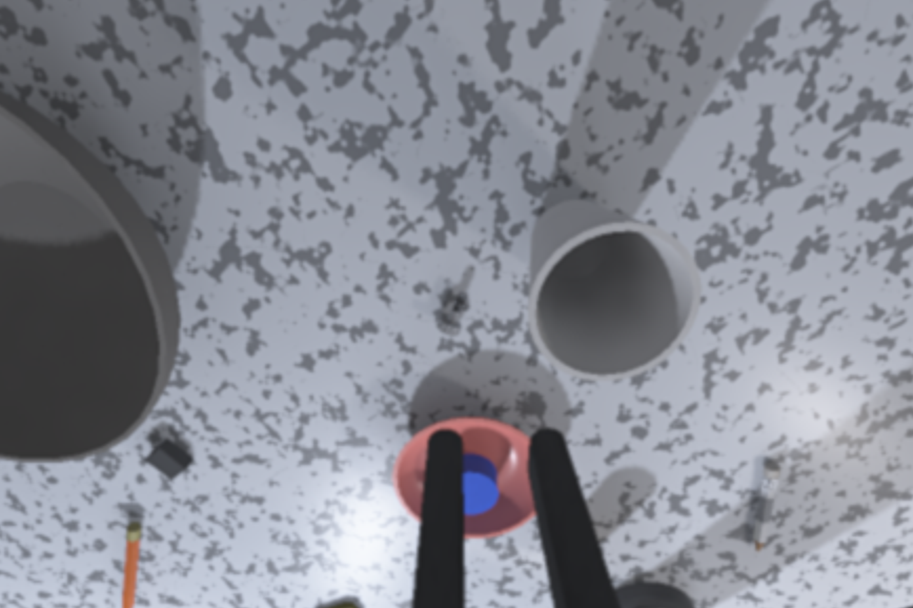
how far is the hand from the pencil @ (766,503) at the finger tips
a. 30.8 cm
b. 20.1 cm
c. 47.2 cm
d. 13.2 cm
a
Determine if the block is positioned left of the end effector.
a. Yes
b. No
a
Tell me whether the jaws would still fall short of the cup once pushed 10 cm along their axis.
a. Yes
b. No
a
